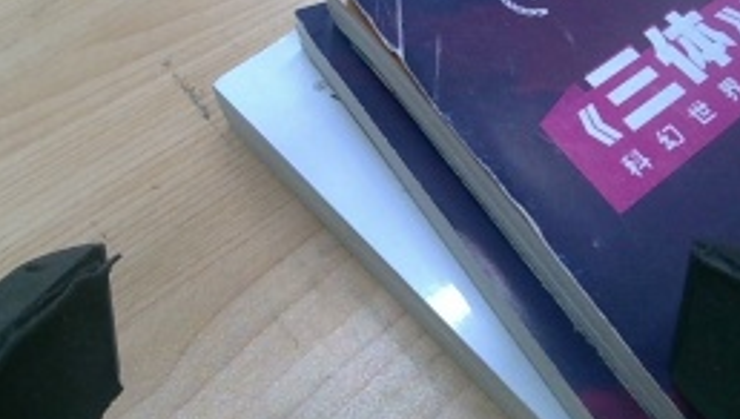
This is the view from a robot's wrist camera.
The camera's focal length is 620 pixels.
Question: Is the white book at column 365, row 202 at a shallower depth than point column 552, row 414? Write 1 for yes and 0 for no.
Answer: 0

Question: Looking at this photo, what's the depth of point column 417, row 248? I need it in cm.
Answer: 13.3 cm

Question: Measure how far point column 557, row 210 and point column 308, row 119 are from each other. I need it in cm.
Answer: 6.6 cm

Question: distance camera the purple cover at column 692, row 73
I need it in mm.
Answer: 133 mm

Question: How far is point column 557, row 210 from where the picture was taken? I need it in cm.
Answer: 11.5 cm

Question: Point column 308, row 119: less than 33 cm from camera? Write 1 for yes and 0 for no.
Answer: 1

